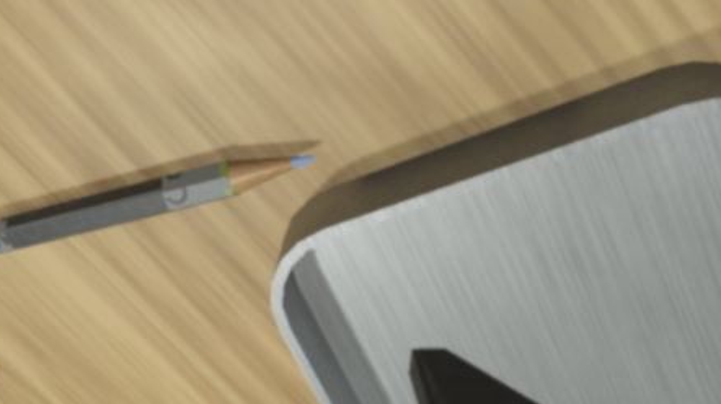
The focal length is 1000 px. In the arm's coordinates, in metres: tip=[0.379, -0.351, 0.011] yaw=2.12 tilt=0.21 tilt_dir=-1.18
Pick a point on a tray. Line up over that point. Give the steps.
Tray: pixel (617, 308)
Where the gripper would land: (294, 80)
Gap right in the picture ≈ 0.075 m
Gap up in the picture ≈ -0.050 m
Picture right, in the arm's axes = (cos(yaw), sin(yaw)) = (cos(2.12), sin(2.12)) = (-0.522, 0.853)
Picture up, in the arm's axes = (-sin(yaw), cos(yaw)) = (-0.853, -0.522)
Move = gap right × picture right + gap up × picture up = 0.075 × (-0.522, 0.853) + (-0.050) × (-0.853, -0.522) = (0.004, 0.090) m
Goal = tip + move = (0.379, -0.351) + (0.004, 0.090) = (0.383, -0.261) m
Length of the move = √(0.004² + 0.090²) = 0.090 m
Already lined up (within 0.02 m)? 0.090 ≥ 0.02, so no
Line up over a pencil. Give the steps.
Pencil: pixel (111, 207)
Where the gripper would land: (294, 80)
Gap right in the picture ≈ -0.041 m
Gap up in the picture ≈ -0.031 m
Picture right, in the arm's axes = (cos(yaw), sin(yaw)) = (cos(2.12), sin(2.12)) = (-0.522, 0.853)
Picture up, in the arm's axes = (-sin(yaw), cos(yaw)) = (-0.853, -0.522)
Move = gap right × picture right + gap up × picture up = -0.041 × (-0.522, 0.853) + (-0.031) × (-0.853, -0.522) = (0.048, -0.019) m
Goal = tip + move = (0.379, -0.351) + (0.048, -0.019) = (0.427, -0.370) m
Length of the move = √(0.048² + (-0.019)²) = 0.052 m
Already lined up (within 0.02 m)? 0.052 ≥ 0.02, so no
